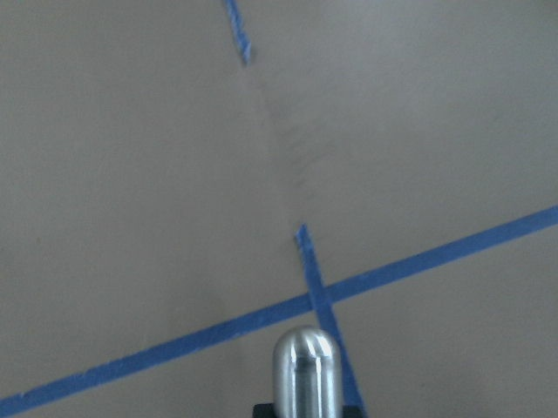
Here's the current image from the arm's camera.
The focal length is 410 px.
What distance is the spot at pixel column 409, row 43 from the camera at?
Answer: ~0.231 m
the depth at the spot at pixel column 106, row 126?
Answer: ~0.225 m
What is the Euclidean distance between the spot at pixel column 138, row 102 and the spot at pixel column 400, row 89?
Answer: ~0.147 m
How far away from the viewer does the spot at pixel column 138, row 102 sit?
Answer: ~0.227 m
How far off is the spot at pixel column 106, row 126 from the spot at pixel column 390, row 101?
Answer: ~0.158 m
